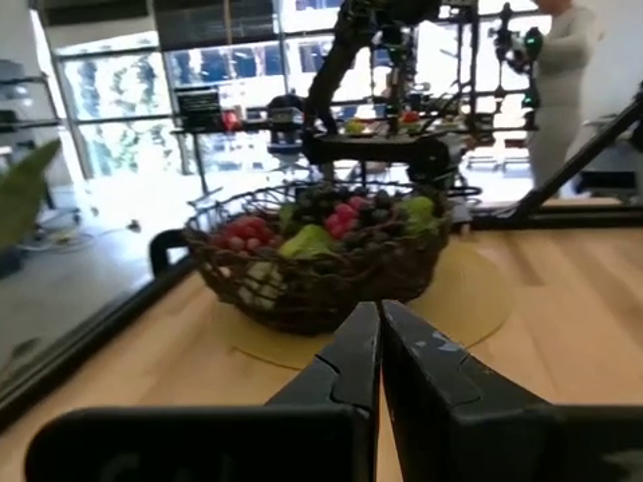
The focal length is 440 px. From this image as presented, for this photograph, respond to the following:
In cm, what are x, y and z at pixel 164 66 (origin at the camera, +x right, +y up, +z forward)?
(-153.1, 170.2, 428.1)

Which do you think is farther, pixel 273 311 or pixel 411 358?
pixel 273 311

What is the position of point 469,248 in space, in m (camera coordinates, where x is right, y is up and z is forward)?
(0.226, -0.011, 0.652)

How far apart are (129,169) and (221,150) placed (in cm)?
103.1

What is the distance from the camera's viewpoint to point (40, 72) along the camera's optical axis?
431.9cm

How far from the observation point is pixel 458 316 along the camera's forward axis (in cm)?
46.8

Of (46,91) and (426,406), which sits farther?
(46,91)

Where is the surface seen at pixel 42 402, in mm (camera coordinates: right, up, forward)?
(-251, -145, 394)

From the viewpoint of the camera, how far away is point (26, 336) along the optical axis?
2.271 meters

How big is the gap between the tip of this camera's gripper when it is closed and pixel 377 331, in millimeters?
23

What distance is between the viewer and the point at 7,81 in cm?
389.1

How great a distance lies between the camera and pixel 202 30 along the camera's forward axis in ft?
13.544

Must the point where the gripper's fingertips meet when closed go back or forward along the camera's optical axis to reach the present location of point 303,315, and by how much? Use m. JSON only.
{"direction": "forward", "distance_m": 0.315}

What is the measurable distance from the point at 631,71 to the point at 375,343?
4.198 meters

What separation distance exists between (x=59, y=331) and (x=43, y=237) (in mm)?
1984

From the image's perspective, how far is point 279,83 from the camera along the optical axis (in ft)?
13.794

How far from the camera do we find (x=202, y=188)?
4.740 meters

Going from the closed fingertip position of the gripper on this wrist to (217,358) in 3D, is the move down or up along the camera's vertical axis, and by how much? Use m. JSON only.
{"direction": "down", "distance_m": 0.098}

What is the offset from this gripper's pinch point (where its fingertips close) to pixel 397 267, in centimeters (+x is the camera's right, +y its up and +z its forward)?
(5.8, -0.5, 30.3)

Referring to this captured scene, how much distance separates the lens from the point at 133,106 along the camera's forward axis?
14.695ft

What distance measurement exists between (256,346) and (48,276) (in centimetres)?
318.5

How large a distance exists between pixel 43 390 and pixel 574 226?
75.1 cm

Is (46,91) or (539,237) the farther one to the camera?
(46,91)

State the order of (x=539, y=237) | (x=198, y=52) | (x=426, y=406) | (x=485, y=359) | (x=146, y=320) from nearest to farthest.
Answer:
(x=426, y=406)
(x=485, y=359)
(x=146, y=320)
(x=539, y=237)
(x=198, y=52)

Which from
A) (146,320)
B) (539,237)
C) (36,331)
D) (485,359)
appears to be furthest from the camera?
(36,331)

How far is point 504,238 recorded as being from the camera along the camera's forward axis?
678 mm

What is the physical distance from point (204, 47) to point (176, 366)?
14.217 ft
